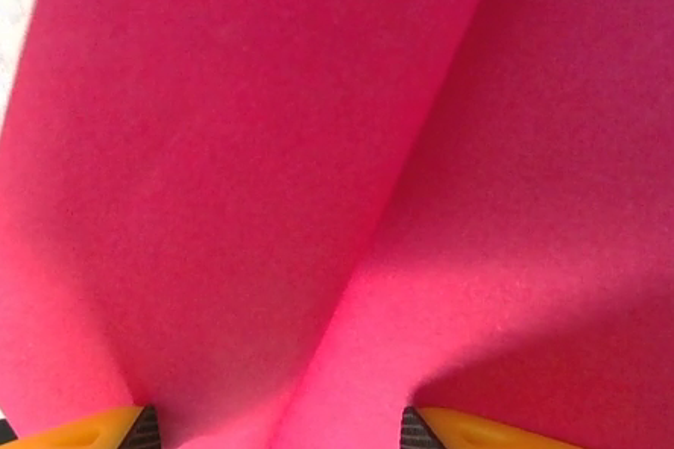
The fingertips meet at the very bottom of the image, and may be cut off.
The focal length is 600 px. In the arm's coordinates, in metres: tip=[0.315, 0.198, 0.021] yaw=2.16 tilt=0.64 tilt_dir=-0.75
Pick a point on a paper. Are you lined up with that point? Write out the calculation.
Paper: pixel (295, 119)
Spot straight below the gripper: (281, 436)
Offset right in the image ≈ -0.001 m
Offset up in the image ≈ 0.052 m
Image right, in the arm's axes = (cos(yaw), sin(yaw)) = (cos(2.16), sin(2.16)) = (-0.556, 0.831)
Image up, in the arm's axes = (-sin(yaw), cos(yaw)) = (-0.831, -0.556)
Move = offset right × image right + offset up × image up = -0.001 × (-0.556, 0.831) + 0.052 × (-0.831, -0.556) = (-0.043, -0.030) m
Goal = tip + move = (0.315, 0.198) + (-0.043, -0.030) = (0.272, 0.168) m
Distance to move = √((-0.043)² + (-0.030)²) = 0.052 m
Lined up (within 0.02 m)? 0.052 ≥ 0.02, so no
